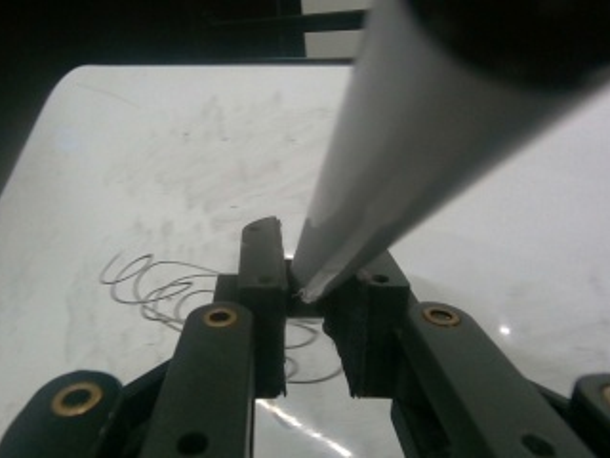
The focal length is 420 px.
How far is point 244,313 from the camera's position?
7.2 centimetres

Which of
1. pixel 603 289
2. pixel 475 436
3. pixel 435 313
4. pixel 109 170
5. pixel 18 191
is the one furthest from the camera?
pixel 18 191

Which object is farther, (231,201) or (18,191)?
(18,191)

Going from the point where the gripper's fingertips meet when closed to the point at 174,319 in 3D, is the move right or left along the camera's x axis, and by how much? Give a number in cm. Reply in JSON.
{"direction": "left", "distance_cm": 5.4}

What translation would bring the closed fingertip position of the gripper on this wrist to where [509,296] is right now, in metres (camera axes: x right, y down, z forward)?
(0.060, 0.013, 0.011)

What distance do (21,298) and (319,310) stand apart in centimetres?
21.3

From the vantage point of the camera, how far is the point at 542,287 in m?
0.12

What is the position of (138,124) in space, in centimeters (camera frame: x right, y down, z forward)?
(-9.5, -5.9, 22.8)

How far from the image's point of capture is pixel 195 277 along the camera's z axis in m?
0.17

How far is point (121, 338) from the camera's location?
180 mm

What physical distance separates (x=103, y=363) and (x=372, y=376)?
0.489 feet

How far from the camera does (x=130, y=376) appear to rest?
0.17 meters

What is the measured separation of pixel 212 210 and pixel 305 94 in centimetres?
6.5

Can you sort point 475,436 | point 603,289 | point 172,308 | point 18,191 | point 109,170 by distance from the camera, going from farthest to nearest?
1. point 18,191
2. point 109,170
3. point 172,308
4. point 603,289
5. point 475,436

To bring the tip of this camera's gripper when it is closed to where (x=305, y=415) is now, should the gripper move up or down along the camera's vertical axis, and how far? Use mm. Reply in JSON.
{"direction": "down", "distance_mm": 53}

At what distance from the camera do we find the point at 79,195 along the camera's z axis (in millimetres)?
232

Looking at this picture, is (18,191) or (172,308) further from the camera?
(18,191)

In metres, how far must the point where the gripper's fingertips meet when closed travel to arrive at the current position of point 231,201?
0.07

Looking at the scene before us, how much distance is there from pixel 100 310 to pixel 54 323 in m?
0.04

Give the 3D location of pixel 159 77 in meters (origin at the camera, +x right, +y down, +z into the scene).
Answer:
(-0.085, -0.088, 0.234)

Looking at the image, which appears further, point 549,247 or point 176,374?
point 549,247

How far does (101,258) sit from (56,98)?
0.520ft

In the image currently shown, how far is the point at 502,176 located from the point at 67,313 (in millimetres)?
204

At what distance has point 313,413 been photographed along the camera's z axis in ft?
0.43

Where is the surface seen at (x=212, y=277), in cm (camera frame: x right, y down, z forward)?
(-3.8, 2.0, 16.8)

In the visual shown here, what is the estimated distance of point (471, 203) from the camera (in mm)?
137

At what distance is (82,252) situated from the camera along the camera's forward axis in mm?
213
